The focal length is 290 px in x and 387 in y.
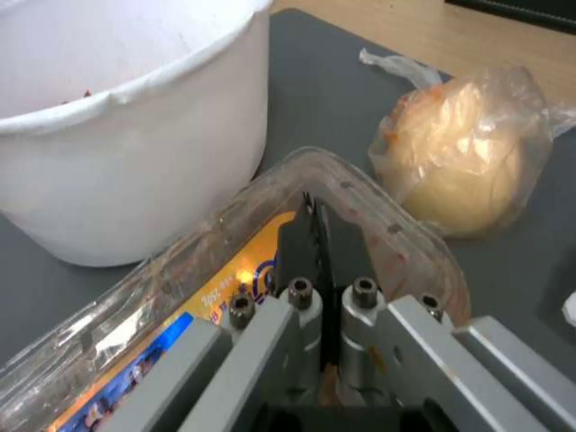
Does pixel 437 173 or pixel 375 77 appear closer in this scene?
pixel 437 173

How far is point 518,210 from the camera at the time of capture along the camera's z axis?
0.173 m

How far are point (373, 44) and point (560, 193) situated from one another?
0.705 feet

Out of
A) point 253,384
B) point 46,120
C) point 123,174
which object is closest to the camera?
point 253,384

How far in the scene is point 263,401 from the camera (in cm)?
6.6

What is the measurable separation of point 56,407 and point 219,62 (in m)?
0.133

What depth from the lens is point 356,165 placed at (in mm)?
216

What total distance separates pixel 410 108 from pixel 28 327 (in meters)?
0.245

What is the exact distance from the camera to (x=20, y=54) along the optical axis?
235 millimetres

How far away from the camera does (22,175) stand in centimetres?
12.9

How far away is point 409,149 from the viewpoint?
171 mm

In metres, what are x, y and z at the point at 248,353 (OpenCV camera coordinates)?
(-0.009, 0.024, 0.068)

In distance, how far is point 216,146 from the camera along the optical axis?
173 millimetres

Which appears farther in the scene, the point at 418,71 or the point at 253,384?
the point at 418,71

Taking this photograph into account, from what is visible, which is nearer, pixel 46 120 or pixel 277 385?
pixel 277 385

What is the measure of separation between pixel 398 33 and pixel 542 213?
0.826 feet

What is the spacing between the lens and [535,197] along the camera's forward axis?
19.0 centimetres

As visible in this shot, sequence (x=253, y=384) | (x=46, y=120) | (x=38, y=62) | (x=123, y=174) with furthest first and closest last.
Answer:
(x=38, y=62), (x=123, y=174), (x=46, y=120), (x=253, y=384)

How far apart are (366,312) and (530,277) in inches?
5.12

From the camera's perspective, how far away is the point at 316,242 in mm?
119

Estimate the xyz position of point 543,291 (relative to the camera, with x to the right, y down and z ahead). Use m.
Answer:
(0.136, 0.031, 0.155)

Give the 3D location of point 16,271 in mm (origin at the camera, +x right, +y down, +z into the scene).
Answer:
(-181, 28, 193)

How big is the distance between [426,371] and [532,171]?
0.151 metres
